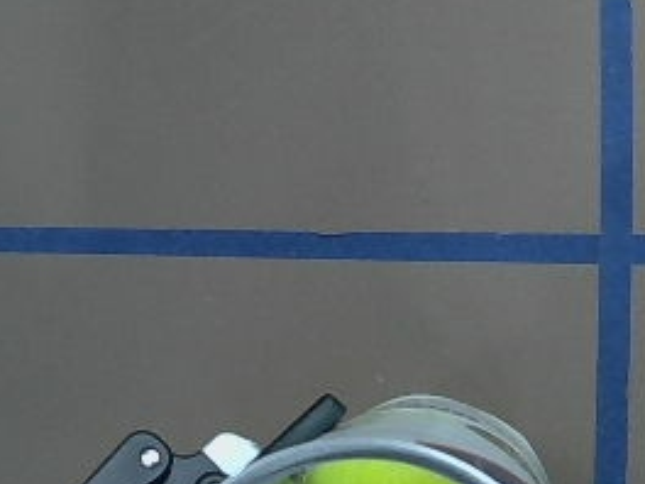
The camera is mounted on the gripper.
depth reading for point column 267, row 404:
0.41 m.
dist point column 475, row 147 to point column 345, row 338:
0.08 m.
point column 321, row 20–point column 594, row 287 distance:
0.13 m.
3D dist point column 206, row 292 to point column 394, row 372:
0.07 m.
camera range to point column 394, row 372:
0.40 m.
depth reading for point column 594, row 287:
0.39 m.
